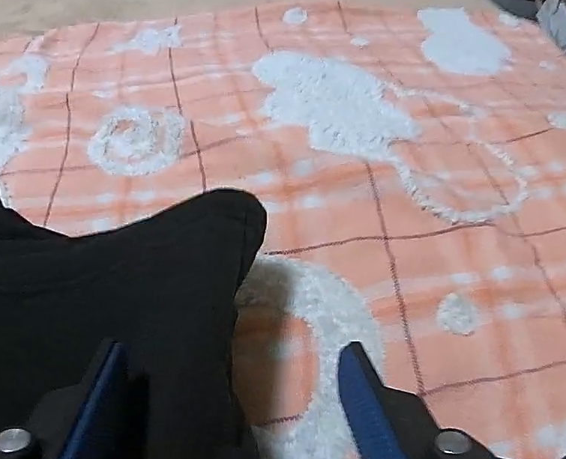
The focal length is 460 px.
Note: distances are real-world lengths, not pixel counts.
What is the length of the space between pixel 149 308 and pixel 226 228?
0.038 m

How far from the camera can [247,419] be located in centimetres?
14.3

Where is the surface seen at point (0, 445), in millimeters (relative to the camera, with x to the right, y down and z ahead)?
(-49, 39, 64)

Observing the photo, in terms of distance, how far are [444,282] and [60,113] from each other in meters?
0.259

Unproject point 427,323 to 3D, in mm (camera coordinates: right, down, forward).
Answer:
(57, 36, 172)

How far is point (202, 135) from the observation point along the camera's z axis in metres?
0.258

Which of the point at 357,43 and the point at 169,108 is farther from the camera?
the point at 357,43

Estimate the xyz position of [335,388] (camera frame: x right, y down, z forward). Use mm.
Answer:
(19, 55, 153)

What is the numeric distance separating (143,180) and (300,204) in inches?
3.29

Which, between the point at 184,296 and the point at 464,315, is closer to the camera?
the point at 184,296

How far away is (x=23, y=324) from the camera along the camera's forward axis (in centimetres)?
13.9

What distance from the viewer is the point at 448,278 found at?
0.187 meters

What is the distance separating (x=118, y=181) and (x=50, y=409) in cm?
16.9

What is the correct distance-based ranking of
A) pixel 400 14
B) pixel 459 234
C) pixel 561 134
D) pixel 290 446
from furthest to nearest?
pixel 400 14, pixel 561 134, pixel 459 234, pixel 290 446

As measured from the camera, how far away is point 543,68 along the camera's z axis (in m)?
0.349

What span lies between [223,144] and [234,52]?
5.32 inches

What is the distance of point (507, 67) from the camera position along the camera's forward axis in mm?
342

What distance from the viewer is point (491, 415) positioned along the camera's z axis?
144 mm

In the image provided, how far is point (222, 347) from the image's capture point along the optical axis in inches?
5.18

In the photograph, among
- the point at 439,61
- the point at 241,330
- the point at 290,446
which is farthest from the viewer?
the point at 439,61

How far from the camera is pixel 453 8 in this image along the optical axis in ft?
1.474

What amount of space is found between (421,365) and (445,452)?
0.089 m
